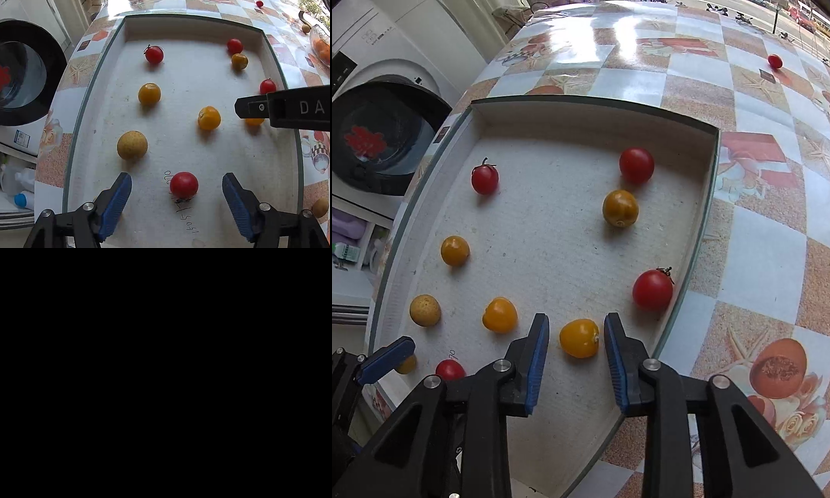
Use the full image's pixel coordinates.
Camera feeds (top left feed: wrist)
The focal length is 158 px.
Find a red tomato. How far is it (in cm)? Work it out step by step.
Pixel: (184, 185)
Endpoints: (169, 189), (198, 183)
Size in pixels = √((198 − 169)² + (189 − 183)²) = 30 px
Actual size ≈ 2.3 cm
Depth = focal length × actual size / size in pixels = 158 × 2.3 / 30 = 12.1 cm
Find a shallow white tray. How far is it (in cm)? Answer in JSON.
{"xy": [121, 43], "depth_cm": 18.8}
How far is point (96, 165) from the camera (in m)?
0.142
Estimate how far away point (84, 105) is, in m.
0.132
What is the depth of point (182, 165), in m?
0.143
